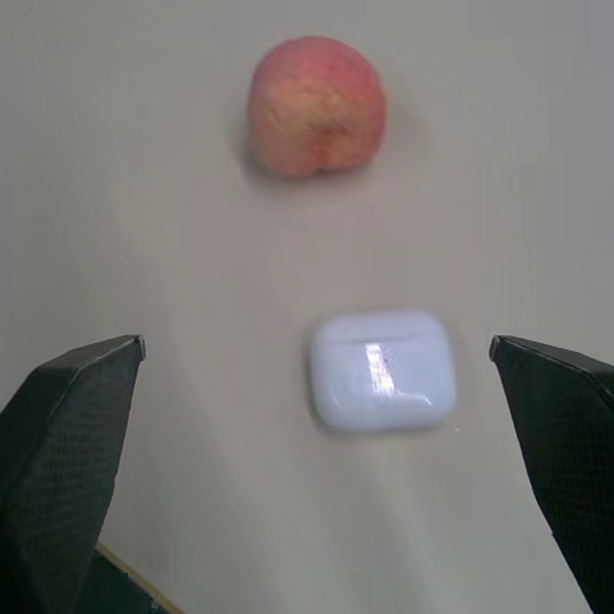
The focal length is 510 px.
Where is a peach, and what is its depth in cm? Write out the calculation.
Location: (315, 96)
Edge pixels: (248, 106), (384, 106)
Span in the image = 384 - 248 = 136 px
Real span: about 5.7 cm
Distance from the camera = focal length * real span / span in the image = 510 * 5.7 / 136 = 21.4 cm
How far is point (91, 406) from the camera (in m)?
0.076
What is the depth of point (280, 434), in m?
0.196
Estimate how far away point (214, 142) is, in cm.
25.7
